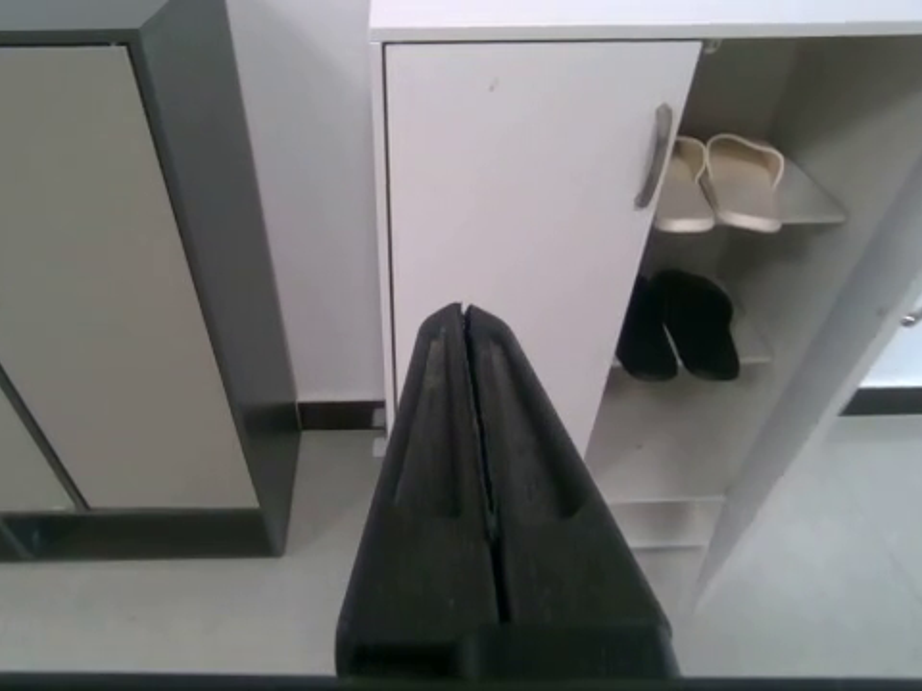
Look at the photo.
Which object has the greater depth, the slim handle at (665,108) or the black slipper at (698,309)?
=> The black slipper
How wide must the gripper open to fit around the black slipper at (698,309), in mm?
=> 83 mm
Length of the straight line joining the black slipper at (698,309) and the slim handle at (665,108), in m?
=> 0.384 m
